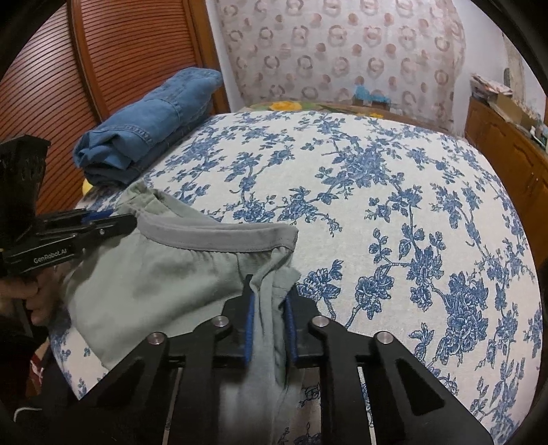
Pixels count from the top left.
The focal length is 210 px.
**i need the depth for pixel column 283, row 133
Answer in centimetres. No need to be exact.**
27 cm

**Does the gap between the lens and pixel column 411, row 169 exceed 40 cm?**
no

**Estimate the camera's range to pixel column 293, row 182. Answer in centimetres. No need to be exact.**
20 cm

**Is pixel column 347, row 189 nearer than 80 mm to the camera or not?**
no

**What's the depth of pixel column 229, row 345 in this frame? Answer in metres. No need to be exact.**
0.07 m

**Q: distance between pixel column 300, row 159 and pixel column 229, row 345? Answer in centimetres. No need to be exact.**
20 cm

